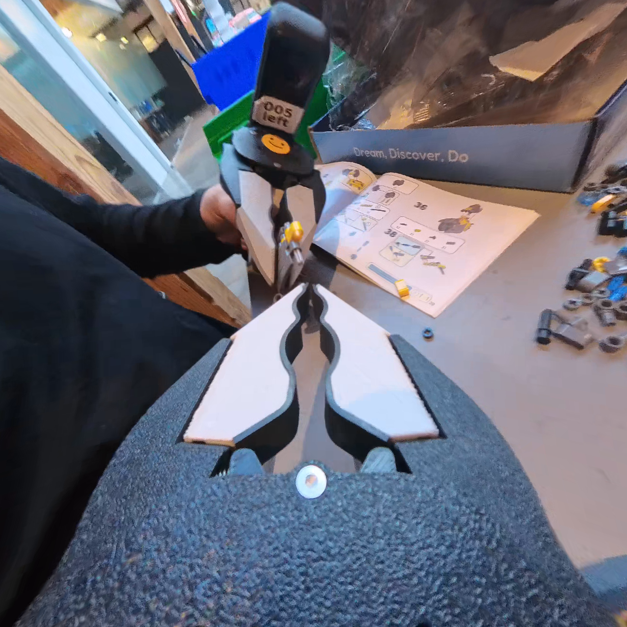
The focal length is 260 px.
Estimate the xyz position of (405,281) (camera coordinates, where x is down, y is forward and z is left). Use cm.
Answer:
(-2.7, 22.1, -7.7)

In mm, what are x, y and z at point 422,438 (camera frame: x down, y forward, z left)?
(30, 64, -27)

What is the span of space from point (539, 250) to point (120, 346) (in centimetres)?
32.2

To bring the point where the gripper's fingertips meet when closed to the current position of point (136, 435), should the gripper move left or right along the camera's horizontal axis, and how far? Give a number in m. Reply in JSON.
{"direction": "left", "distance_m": 0.042}

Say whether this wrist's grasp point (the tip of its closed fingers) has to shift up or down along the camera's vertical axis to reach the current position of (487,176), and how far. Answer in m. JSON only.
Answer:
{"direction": "up", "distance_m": 0.115}

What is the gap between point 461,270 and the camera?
0.699 feet

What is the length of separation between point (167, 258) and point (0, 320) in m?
0.22

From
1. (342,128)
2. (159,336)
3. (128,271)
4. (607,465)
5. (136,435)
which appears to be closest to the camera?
(136,435)

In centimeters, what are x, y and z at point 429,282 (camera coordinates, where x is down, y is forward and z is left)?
(-2.5, 21.9, -9.7)

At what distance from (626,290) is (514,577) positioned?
198 millimetres

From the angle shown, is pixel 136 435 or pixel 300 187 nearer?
pixel 136 435

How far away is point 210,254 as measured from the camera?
35.0 cm

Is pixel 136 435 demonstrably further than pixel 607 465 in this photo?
No

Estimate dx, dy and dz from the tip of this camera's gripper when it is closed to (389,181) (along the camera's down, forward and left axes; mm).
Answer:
(-138, 150, -88)

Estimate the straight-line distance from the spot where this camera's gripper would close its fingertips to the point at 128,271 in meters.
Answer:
0.23

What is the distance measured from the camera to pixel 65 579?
43mm

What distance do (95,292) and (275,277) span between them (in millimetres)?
158

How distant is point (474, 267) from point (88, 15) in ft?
22.64

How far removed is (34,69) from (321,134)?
481.1 cm

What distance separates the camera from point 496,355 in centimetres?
16.7

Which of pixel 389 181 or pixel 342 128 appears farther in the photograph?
pixel 342 128

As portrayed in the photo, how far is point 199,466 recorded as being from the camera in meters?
0.06

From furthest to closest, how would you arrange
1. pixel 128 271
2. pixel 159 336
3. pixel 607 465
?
pixel 128 271 → pixel 159 336 → pixel 607 465

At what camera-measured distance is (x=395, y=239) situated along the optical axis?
258 millimetres

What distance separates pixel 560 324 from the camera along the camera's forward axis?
0.16 m

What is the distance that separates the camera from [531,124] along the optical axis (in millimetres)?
197

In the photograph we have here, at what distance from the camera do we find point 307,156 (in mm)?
250
